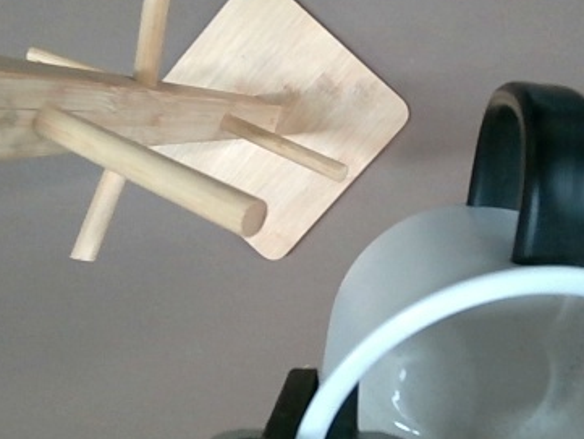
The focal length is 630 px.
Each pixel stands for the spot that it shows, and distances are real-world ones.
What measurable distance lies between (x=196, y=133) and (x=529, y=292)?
0.241 metres

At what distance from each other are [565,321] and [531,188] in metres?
0.078

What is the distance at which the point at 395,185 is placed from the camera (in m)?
0.475

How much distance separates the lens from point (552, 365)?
17.8 centimetres

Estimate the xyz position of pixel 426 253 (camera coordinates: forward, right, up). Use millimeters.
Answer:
(134, 29, -7)

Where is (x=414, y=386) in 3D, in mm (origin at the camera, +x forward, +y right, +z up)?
(194, 38, -52)

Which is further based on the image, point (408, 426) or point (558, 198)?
point (408, 426)

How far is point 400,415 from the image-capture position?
19.8cm

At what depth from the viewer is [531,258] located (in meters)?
0.111

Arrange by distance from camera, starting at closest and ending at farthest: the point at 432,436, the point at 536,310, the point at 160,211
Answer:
the point at 536,310 < the point at 432,436 < the point at 160,211

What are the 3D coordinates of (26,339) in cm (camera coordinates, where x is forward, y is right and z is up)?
(56.3, -22.4, -10.1)

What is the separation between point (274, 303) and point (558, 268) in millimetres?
411

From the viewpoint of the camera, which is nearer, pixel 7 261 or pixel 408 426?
pixel 408 426

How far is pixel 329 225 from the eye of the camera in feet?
1.611

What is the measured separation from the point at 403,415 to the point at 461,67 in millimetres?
321

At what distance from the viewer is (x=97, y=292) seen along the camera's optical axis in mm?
542

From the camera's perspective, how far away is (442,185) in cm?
46.7

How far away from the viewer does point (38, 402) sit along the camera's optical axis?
1.869 ft

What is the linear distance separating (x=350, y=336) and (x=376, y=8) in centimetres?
38.5

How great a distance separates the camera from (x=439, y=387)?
192 millimetres

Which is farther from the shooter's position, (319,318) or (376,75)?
(319,318)

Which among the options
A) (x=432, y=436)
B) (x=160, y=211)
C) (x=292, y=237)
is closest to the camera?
(x=432, y=436)

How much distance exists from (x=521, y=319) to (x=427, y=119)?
0.306m
